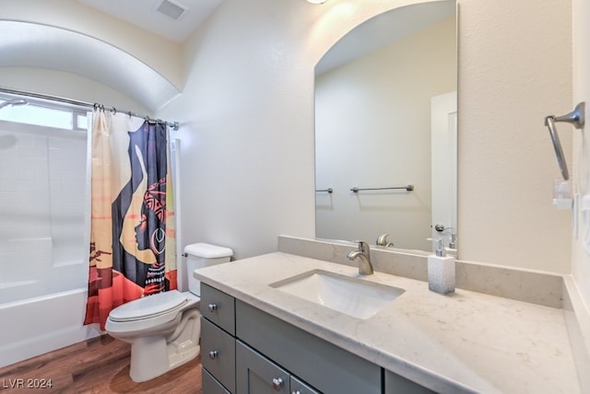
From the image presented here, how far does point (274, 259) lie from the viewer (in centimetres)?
141

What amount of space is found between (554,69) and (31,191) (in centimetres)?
361

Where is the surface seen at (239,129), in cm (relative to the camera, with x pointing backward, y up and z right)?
(-186, 48, -40)

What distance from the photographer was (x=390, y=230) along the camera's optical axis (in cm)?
118

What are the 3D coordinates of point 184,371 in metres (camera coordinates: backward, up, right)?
(-1.72, -1.15, -0.73)

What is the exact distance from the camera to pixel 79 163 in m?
2.68

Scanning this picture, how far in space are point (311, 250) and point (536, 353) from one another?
96 cm

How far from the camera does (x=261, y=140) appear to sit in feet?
5.57

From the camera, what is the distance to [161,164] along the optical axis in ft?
7.78

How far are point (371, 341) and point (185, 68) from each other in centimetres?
270

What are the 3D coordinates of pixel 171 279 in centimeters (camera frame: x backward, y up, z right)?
(-237, -75, -112)

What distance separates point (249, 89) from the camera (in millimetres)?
1773

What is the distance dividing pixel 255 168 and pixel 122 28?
175cm

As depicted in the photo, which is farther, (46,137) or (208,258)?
(46,137)

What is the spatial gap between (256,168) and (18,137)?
234 cm

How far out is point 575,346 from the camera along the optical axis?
0.51 meters

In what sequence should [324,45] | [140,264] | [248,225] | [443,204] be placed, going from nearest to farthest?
[443,204] < [324,45] < [248,225] < [140,264]

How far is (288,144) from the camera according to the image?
1.55 metres

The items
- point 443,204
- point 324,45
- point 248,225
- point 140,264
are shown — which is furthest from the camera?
point 140,264

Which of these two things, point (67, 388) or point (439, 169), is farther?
point (67, 388)

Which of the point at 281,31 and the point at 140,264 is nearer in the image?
the point at 281,31

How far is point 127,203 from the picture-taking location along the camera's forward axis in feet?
7.22

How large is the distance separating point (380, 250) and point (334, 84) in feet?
2.85
